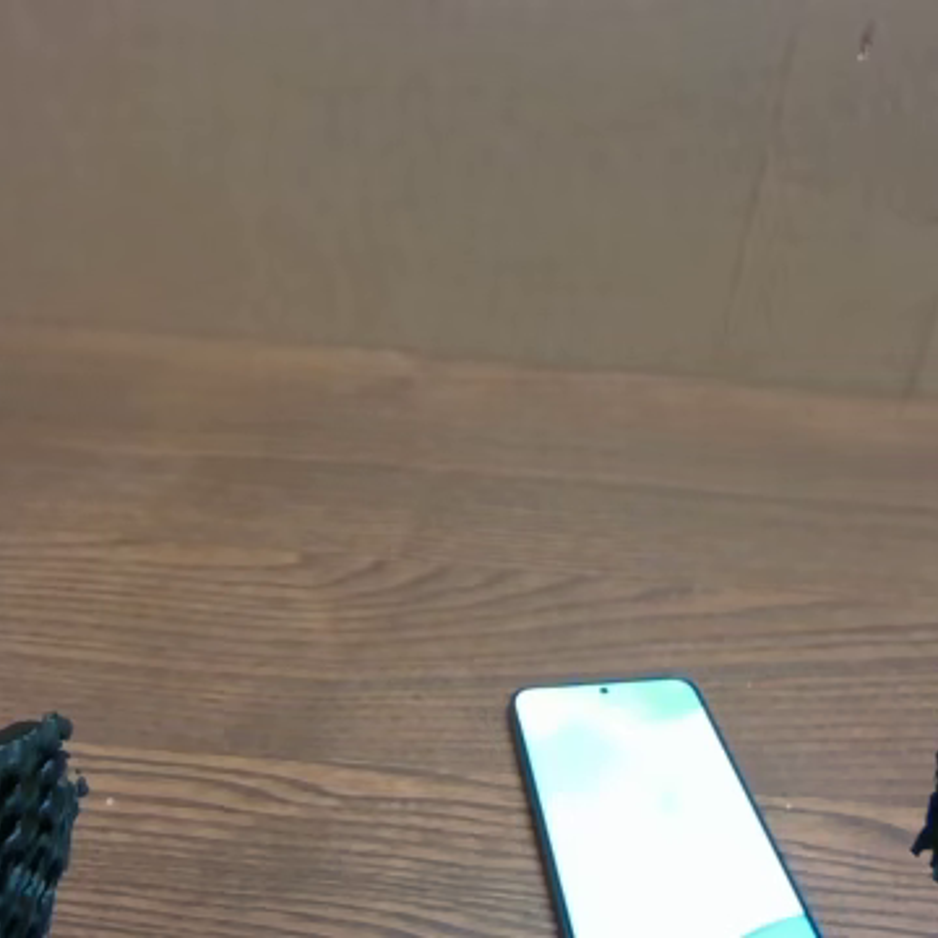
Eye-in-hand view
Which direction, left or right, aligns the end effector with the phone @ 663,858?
right

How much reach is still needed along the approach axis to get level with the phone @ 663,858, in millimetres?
115

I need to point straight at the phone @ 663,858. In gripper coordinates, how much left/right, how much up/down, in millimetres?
60 to the right, 156 down

